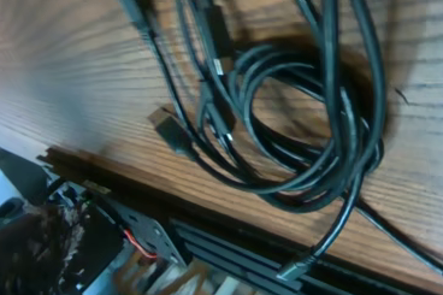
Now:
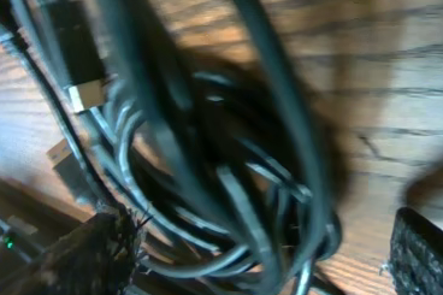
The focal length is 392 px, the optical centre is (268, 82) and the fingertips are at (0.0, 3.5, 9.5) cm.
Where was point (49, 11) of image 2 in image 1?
[205, 12]
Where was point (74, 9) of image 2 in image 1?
[218, 11]
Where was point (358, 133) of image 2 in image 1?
[395, 88]
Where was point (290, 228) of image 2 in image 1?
[364, 138]
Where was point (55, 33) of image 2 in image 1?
[208, 25]
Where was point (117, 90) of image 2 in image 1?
[244, 60]
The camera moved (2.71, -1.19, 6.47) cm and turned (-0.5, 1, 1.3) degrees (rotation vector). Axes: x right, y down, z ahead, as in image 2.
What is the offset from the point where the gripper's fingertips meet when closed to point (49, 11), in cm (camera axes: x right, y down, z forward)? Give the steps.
Match in image 1: (205, 12)
Lens distortion: small
Without the rotation = (205, 12) rotated by (0.5, -1, -1.3) degrees = (196, 10)
Disparity in x = 196 - 49 = 147 px
Pixels from centre = 196 - 268 = -72 px
Depth = (focal length * move right - pixels from centre * move ahead) / disparity = (392 * 2.71 - (-72) * 6.47) / 147 = (1062.32 - (-465.84)) / 147 = 1528.16 / 147 = 10.4 cm
Right of the camera = (x - centre x) * depth / focal length = (49 - 268) * 10.4 / 392 = -5.8 cm
Down from the camera = (y - centre y) * depth / focal length = (11 - 82) * 10.4 / 392 = -1.9 cm
Offset = (right, down, depth) - fingertips = (-5.8, -1.9, 10.4) - (0.0, 3.5, 9.5) = (-5.8, -5.4, 0.9) cm
Between the fingers? no
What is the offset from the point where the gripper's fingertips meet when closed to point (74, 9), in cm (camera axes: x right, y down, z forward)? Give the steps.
Match in image 1: (218, 11)
Lens distortion: small
Without the rotation = (218, 11) rotated by (0.5, -1, -1.3) degrees = (209, 9)
Disparity in x = 209 - 74 = 135 px
Pixels from centre = 209 - 268 = -59 px
Depth = (focal length * move right - pixels from centre * move ahead) / disparity = (392 * 2.71 - (-59) * 6.47) / 135 = (1062.32 - (-381.73)) / 135 = 1444.05 / 135 = 10.7 cm
Right of the camera = (x - centre x) * depth / focal length = (74 - 268) * 10.7 / 392 = -5.3 cm
Down from the camera = (y - centre y) * depth / focal length = (9 - 82) * 10.7 / 392 = -2.0 cm
Offset = (right, down, depth) - fingertips = (-5.3, -2.0, 10.7) - (0.0, 3.5, 9.5) = (-5.3, -5.5, 1.2) cm
Between the fingers? no
